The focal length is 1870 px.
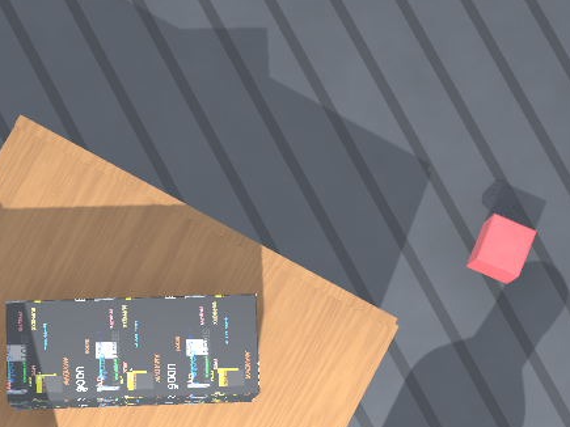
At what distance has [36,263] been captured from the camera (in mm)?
1298

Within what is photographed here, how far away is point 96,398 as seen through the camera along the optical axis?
1.207 metres

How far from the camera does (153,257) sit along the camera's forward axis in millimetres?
1306

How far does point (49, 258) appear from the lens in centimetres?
130.0

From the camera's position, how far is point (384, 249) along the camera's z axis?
1528 mm

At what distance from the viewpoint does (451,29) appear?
1565 mm

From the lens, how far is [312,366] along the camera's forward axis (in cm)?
130.2

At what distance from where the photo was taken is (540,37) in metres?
1.570

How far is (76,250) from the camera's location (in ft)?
4.272

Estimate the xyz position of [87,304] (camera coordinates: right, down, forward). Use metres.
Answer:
(-0.128, 0.059, 1.211)
